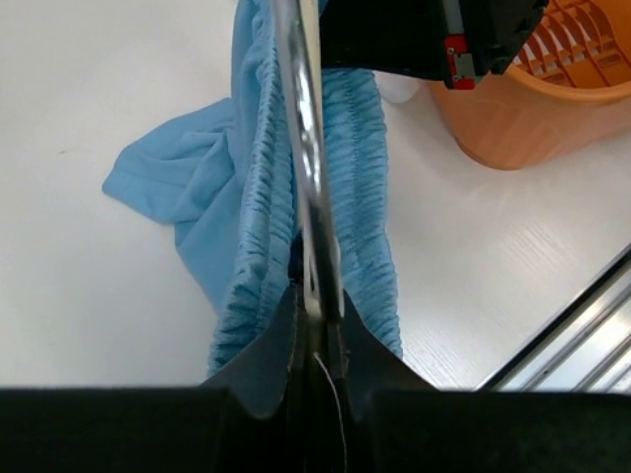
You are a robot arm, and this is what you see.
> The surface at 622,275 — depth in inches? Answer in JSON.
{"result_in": 17.9}
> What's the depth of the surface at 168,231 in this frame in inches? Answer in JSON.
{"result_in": 19.0}
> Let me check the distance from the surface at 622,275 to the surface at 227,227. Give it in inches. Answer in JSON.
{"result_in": 14.2}
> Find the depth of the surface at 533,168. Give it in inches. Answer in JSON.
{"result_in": 19.2}
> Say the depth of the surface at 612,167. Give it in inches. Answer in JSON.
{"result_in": 19.1}
